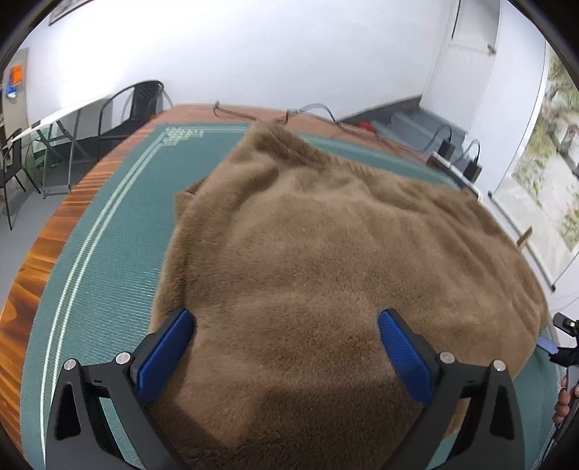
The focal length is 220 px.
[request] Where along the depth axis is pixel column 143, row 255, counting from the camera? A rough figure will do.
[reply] 15 cm from the camera.
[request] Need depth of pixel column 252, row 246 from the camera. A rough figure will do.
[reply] About 12 cm.
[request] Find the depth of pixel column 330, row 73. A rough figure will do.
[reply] It's about 142 cm away.
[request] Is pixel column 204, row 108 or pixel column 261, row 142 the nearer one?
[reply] pixel column 261, row 142
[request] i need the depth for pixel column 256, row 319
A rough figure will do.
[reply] 10 cm, roughly.
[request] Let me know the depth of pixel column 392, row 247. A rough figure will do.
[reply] Estimated at 14 cm.
